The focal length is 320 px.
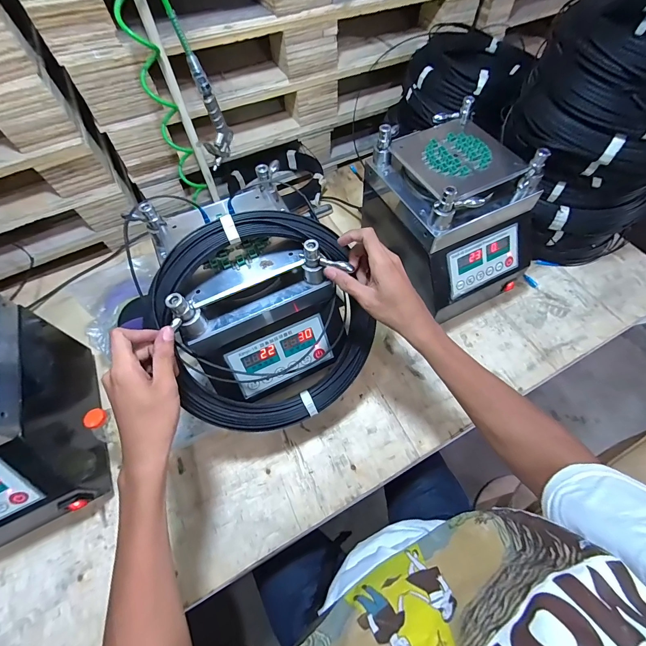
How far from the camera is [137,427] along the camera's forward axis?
33.8 cm

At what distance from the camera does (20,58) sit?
0.57 meters

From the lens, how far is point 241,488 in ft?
1.84

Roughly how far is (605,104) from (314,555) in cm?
86.3

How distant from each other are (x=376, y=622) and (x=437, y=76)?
0.94 meters

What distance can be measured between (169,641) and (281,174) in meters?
1.03

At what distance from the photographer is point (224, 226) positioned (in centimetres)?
39.0

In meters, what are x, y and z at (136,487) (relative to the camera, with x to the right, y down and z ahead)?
(-0.179, 0.158, 0.328)

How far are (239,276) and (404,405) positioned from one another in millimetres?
381

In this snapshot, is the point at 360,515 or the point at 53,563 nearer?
the point at 53,563

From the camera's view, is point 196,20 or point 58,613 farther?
point 196,20

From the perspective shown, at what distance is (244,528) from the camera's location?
53.3 centimetres

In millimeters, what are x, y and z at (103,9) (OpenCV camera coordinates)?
(-389, -558, 559)

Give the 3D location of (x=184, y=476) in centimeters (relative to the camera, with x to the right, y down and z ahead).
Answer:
(-23.5, 26.0, 57.5)

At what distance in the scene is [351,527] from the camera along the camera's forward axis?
107.6 centimetres

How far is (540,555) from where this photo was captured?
250 millimetres

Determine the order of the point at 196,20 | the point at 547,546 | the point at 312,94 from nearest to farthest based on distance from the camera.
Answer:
the point at 547,546 → the point at 196,20 → the point at 312,94

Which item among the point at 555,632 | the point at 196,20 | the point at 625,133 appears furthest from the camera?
the point at 196,20

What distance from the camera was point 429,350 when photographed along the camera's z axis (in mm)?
391

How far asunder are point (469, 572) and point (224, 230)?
16.81 inches

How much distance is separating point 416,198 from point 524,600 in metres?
0.50

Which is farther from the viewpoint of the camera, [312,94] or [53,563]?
[312,94]

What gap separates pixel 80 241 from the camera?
3.047 feet
